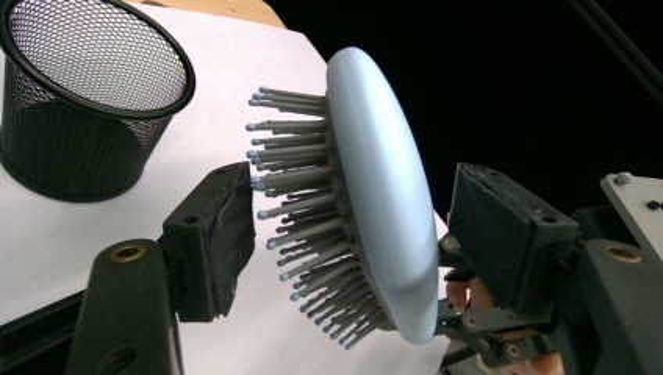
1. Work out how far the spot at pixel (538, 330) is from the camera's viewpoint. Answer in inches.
approx. 6.6 inches
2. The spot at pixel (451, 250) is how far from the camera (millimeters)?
approx. 195 millimeters
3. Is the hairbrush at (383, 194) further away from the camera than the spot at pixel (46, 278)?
no
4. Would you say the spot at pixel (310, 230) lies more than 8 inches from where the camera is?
no
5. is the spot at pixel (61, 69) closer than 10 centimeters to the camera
no
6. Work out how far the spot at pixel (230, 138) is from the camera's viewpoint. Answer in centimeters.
approx. 34.1 centimeters
